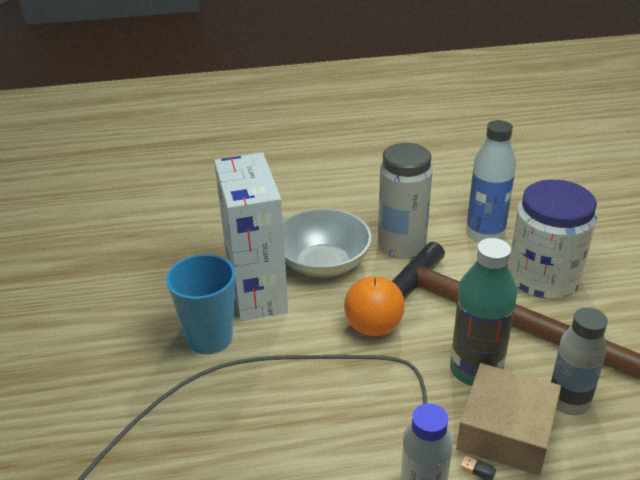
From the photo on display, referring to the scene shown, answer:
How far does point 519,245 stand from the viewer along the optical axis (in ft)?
2.837

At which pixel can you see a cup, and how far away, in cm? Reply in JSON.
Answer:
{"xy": [207, 311], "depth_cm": 77.6}

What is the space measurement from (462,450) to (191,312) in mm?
303

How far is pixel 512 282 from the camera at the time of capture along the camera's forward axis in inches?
28.26

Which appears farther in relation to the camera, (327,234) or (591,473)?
(327,234)

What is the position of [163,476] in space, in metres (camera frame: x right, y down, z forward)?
(-0.146, 0.221, 0.699)

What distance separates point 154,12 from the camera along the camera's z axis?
3745 millimetres

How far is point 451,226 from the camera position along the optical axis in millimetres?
1004

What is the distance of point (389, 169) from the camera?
87.9 cm

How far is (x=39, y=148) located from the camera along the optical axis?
119.5 cm

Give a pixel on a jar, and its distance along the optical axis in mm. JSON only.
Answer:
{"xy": [552, 238], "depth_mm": 826}

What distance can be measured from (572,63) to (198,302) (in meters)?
0.963

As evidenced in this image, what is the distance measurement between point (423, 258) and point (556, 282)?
0.156 m

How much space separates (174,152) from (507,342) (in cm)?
63.9

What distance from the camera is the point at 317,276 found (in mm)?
898

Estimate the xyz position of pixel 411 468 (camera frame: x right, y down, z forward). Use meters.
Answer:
(0.079, 0.198, 0.649)

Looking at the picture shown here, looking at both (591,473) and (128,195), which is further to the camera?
(128,195)

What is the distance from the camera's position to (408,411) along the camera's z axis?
75.5 centimetres

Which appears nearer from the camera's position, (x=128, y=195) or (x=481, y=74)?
(x=128, y=195)
